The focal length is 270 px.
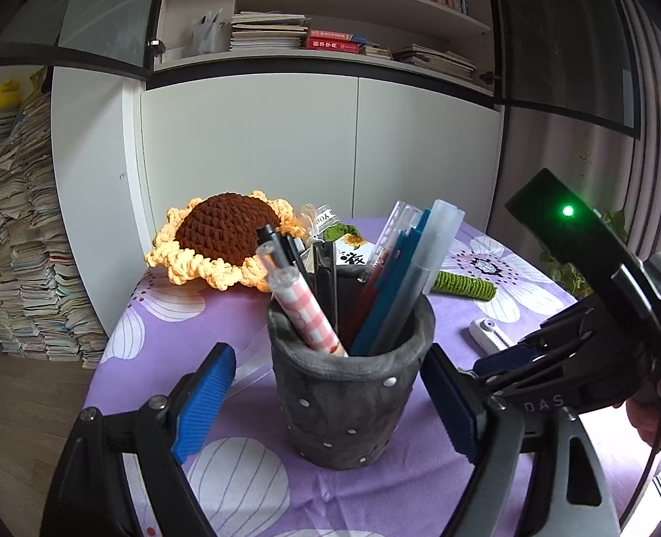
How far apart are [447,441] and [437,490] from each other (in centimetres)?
3.7

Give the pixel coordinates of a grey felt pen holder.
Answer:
(349, 392)

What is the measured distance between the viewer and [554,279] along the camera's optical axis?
0.45 meters

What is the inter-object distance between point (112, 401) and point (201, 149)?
0.55 metres

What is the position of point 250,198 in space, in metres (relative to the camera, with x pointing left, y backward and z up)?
(0.099, -0.320, 0.086)

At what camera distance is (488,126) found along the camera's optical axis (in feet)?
2.23

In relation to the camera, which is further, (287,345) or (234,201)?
(234,201)

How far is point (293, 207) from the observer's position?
2.165ft

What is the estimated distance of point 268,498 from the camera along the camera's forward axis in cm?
10.7

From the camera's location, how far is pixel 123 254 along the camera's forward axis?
515mm

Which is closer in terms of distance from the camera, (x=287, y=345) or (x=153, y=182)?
(x=287, y=345)

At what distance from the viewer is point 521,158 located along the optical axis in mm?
703

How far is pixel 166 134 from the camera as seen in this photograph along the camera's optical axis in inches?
18.86

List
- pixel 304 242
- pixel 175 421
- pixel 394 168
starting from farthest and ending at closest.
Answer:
pixel 394 168, pixel 304 242, pixel 175 421

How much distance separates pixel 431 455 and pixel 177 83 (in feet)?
2.44

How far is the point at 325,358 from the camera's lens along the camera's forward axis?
0.282ft

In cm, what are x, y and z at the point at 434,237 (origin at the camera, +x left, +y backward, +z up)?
(-3.8, -9.4, 1.1)

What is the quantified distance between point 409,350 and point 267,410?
0.395 feet
